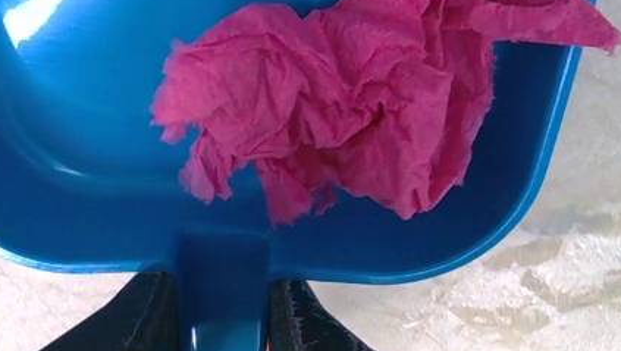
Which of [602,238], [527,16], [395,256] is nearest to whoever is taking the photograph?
[527,16]

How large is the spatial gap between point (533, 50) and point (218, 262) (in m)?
0.073

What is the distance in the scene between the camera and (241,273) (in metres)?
0.130

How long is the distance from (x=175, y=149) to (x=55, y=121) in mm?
27

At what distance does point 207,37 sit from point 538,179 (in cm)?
6.5

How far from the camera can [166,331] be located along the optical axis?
0.383 feet

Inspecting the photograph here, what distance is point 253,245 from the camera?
13.0 centimetres

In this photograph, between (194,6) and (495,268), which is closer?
(194,6)

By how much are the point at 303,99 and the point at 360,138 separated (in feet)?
0.043

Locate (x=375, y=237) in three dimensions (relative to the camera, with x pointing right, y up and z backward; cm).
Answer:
(1.3, -1.3, -13.1)

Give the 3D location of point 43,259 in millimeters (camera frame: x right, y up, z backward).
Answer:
(-53, -17, -121)

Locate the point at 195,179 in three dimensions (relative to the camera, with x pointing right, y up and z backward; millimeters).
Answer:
(-23, -1, -124)

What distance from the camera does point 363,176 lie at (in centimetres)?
11.7

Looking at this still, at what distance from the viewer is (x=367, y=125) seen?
0.379 feet

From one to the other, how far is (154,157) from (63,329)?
0.098 metres

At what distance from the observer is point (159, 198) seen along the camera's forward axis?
14.0 cm

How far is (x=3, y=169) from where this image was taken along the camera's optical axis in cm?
12.9

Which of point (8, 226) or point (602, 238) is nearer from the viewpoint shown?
point (8, 226)

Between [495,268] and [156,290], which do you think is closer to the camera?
[156,290]

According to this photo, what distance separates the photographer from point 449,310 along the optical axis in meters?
0.181

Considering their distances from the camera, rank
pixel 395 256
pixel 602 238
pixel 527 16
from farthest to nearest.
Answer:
pixel 602 238
pixel 395 256
pixel 527 16

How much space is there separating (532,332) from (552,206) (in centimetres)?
4.9

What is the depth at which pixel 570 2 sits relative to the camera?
10.1cm
